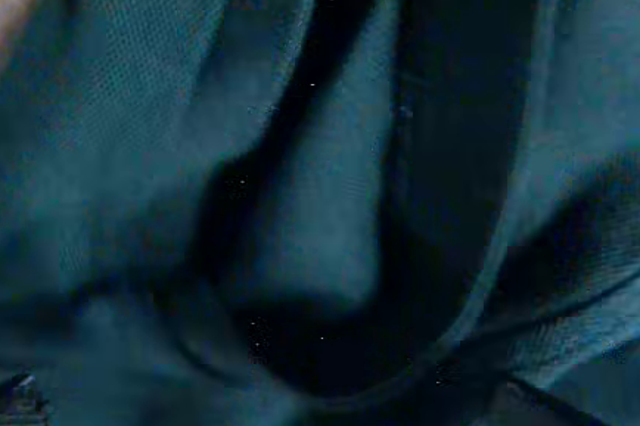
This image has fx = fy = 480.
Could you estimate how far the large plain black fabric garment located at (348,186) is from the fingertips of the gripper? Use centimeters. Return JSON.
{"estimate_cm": 5.1}
